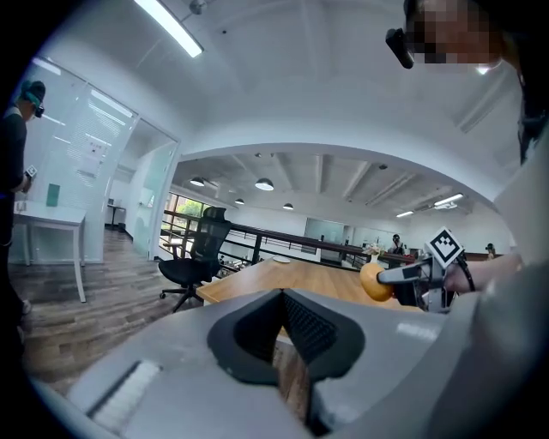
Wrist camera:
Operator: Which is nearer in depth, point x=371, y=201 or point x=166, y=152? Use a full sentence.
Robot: In the depth comparison of point x=371, y=201 and point x=166, y=152, the closer one is point x=166, y=152.
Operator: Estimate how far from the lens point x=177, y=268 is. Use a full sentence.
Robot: In camera coordinates, point x=177, y=268 has a depth of 1.05 meters.
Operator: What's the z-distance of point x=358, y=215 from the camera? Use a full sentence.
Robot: In this image, the depth of point x=358, y=215 is roughly 6.01 meters.
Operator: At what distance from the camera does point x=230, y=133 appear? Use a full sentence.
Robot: Point x=230, y=133 appears at a camera distance of 1.84 meters.
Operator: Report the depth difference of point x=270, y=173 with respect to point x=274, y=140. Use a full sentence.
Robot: Relative to the camera, point x=270, y=173 is deeper than point x=274, y=140 by 4.09 meters.
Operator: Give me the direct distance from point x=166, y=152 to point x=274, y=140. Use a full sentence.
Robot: The distance of point x=166, y=152 from point x=274, y=140 is about 2.29 meters.
